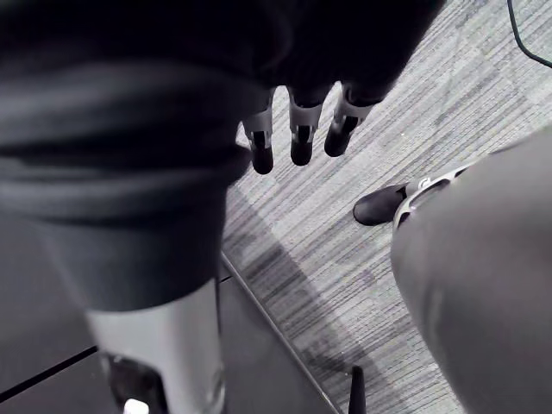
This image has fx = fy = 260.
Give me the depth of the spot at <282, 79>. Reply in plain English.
About 3 inches.

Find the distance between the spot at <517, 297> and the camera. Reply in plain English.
The camera is 4 inches from the spot at <517, 297>.

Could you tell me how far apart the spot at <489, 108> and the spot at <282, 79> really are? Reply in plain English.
Straight line: 25 inches.

